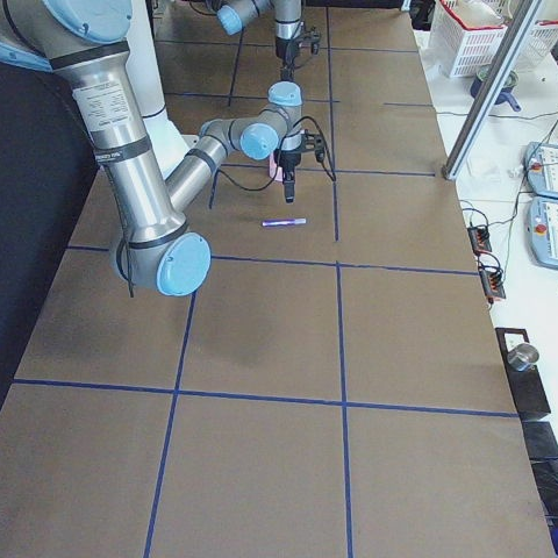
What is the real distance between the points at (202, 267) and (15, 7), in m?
0.47
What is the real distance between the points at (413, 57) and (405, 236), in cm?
104.4
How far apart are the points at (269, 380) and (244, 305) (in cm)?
22.2
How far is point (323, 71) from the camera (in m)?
1.82
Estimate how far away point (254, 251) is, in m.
1.26
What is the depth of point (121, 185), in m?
0.69
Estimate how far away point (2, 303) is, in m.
1.13
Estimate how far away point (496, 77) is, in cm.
113.3
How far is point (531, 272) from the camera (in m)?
1.35
